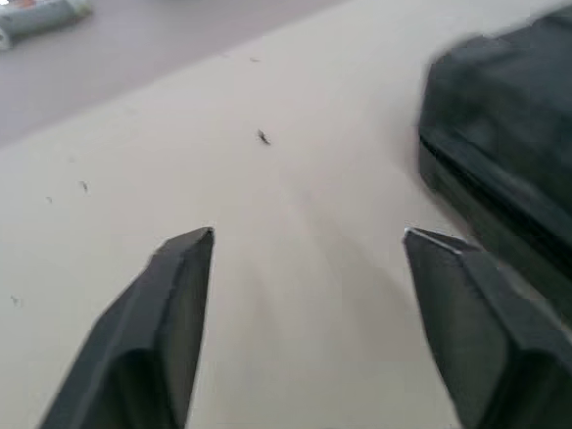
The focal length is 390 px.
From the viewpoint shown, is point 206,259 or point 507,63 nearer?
point 206,259

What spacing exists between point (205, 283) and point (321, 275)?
76 millimetres

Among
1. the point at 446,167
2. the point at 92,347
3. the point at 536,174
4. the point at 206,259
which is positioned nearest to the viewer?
the point at 92,347

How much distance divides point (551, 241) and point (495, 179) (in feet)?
0.099

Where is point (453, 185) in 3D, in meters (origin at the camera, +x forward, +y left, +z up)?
(0.171, -0.074, 0.013)

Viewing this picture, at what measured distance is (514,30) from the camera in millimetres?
160

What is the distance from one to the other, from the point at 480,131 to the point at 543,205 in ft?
0.121

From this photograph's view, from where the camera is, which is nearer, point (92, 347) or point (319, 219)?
point (92, 347)

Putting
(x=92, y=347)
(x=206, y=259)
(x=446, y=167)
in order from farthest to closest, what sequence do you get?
1. (x=446, y=167)
2. (x=206, y=259)
3. (x=92, y=347)

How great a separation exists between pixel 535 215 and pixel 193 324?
0.125m

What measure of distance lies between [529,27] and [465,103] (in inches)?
1.63

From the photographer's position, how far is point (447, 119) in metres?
0.167

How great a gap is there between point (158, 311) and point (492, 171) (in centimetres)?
13.8

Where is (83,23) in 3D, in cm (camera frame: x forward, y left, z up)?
(42.5, 22.3, 21.2)

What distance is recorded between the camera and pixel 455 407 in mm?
76

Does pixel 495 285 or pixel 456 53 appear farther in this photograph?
pixel 456 53

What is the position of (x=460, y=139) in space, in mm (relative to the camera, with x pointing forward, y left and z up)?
(164, -73, 31)

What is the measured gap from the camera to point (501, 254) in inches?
6.22

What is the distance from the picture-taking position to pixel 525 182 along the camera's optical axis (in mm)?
141

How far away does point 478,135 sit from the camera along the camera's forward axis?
155 millimetres

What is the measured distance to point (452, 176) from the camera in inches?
6.72

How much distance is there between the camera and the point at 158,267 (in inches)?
2.91

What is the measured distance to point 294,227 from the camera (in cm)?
18.4
